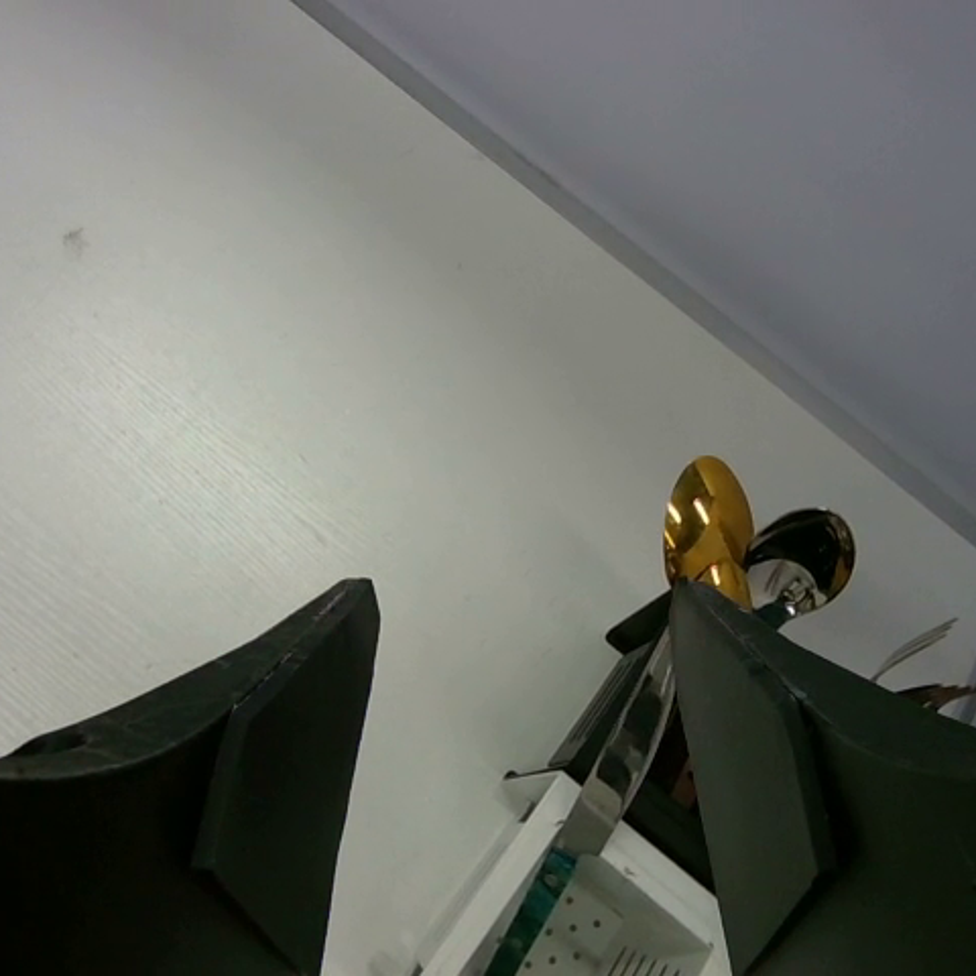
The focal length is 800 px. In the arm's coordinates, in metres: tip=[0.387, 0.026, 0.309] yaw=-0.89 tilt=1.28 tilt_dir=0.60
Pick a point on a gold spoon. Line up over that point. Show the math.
Gold spoon: at (708, 519)
Going straight down, the gripper lands at: (381, 753)
Gap right in the picture ≈ 0.116 m
Gap up in the picture ≈ 0.081 m
Picture right, in the arm's axes = (cos(yaw), sin(yaw)) = (cos(-0.89), sin(-0.89)) = (0.629, -0.777)
Picture up, in the arm's axes = (-sin(yaw), cos(yaw)) = (0.777, 0.629)
Move = gap right · picture right + gap up · picture up = 0.116 · (0.629, -0.777) + 0.081 · (0.777, 0.629) = (0.136, -0.039) m
Target = tip + move = (0.387, 0.026) + (0.136, -0.039) = (0.523, -0.013) m
Distance to move = √(0.136² + (-0.039)²) = 0.141 m
Lined up already (within 0.02 m)? 0.141 ≥ 0.02, so no
